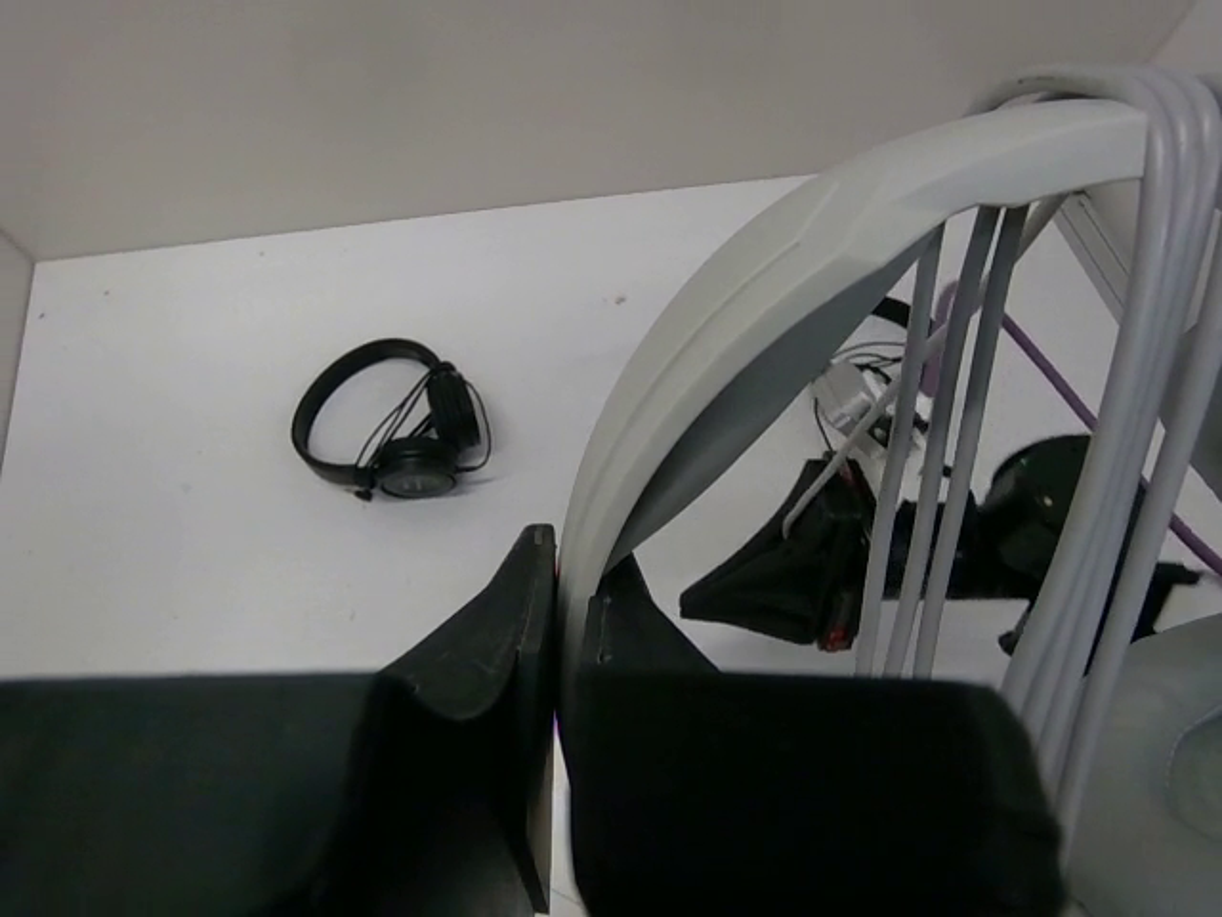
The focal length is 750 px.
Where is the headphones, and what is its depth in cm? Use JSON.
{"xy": [413, 467], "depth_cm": 61.2}
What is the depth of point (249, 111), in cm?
65.0
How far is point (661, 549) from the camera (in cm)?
65.0
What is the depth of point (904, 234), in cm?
9.7
